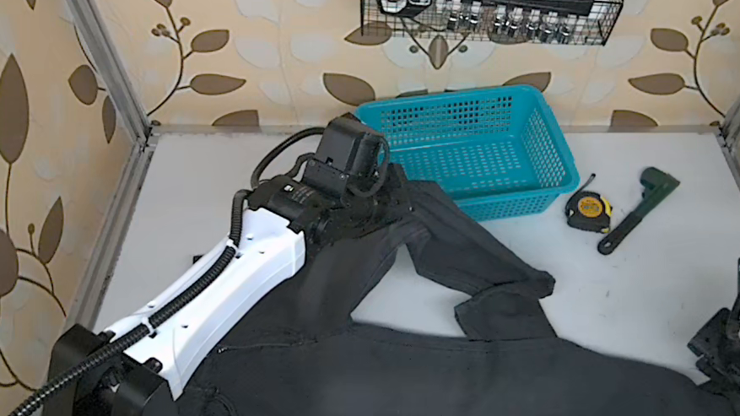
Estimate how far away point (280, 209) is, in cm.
58.8
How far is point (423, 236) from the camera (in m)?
0.809
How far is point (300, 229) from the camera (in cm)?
56.6
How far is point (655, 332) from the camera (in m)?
0.959
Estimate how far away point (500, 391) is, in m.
0.888
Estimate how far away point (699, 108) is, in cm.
123.1
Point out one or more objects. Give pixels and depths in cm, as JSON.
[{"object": "dark green pipe wrench", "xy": [656, 182], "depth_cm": 112.8}, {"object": "yellow black tape measure", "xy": [588, 210], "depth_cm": 107.2}]
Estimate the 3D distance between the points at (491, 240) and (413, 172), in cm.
33.7
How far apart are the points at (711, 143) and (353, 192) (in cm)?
87.6
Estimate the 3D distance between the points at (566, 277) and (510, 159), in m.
0.249
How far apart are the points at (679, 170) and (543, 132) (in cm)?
27.8
